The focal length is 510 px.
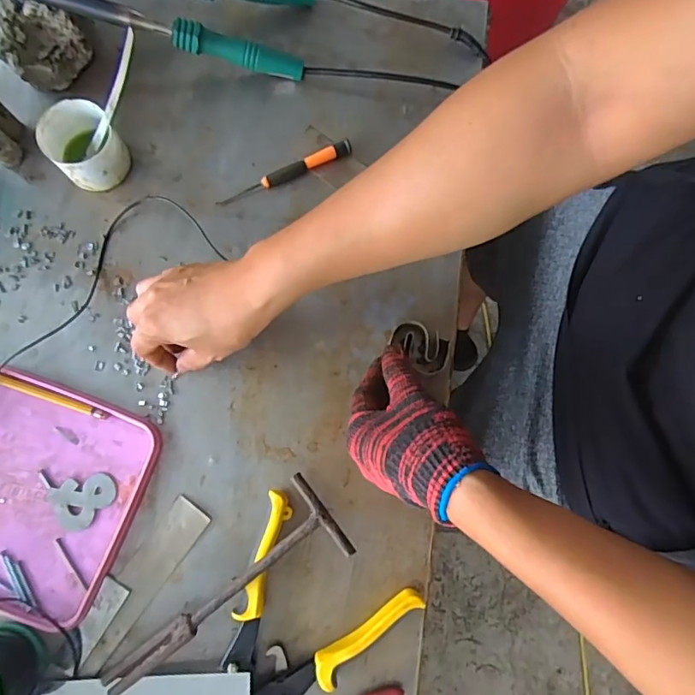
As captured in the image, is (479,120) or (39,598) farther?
(39,598)

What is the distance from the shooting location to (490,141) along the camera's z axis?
294 mm

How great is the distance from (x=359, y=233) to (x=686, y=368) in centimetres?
24.5

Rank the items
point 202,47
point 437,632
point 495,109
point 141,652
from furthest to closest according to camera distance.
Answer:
point 437,632 > point 202,47 > point 141,652 > point 495,109

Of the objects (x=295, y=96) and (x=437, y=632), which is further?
(x=437, y=632)

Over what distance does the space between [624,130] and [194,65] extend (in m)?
0.455

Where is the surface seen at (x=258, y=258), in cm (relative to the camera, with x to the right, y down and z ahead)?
(-6.6, -6.6, 38.0)

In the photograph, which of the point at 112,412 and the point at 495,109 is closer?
the point at 495,109

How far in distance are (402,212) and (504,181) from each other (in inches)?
2.52

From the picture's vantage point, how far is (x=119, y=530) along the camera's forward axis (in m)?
0.449

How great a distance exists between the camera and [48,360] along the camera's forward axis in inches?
18.64

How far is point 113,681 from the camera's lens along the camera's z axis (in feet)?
1.368

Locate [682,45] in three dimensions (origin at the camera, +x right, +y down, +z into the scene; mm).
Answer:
(150, -135, 230)

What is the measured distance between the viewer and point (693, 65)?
23.0 centimetres

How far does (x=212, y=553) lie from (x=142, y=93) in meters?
0.468

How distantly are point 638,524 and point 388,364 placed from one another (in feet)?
0.779

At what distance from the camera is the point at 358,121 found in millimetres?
532

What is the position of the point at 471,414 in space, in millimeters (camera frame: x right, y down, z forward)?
(130, 71, 540)

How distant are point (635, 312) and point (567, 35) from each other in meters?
0.237

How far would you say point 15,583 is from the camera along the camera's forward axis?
436 millimetres

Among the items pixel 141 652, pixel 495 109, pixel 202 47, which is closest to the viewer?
pixel 495 109

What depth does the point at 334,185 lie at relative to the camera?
1.712ft

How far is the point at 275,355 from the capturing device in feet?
1.585
